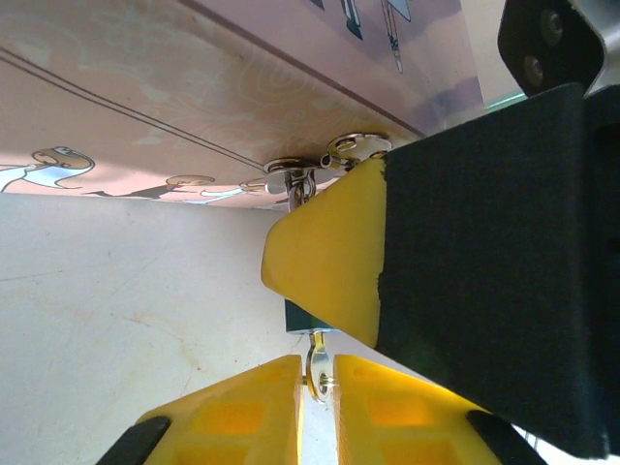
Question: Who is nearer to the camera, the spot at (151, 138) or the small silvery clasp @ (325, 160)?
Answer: Pretty sure it's the spot at (151, 138).

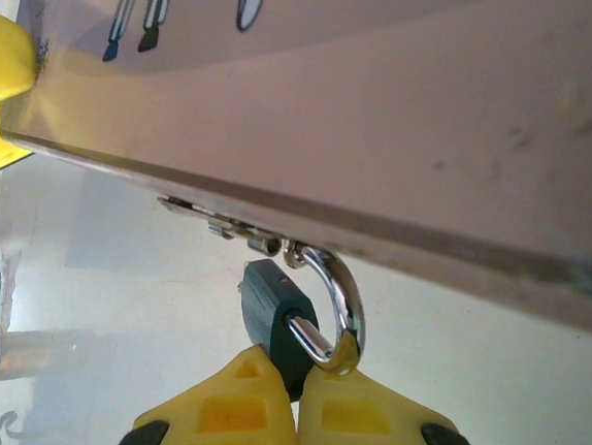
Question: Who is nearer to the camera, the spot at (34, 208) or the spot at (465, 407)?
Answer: Pretty sure it's the spot at (465, 407).

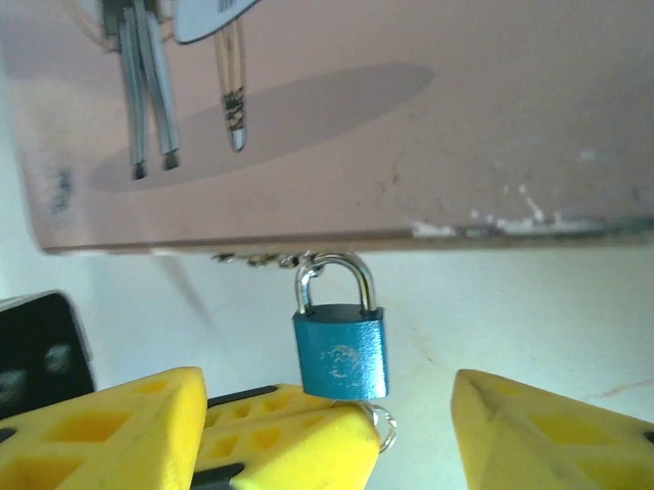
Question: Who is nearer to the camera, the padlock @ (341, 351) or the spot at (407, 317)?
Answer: Pretty sure it's the padlock @ (341, 351).

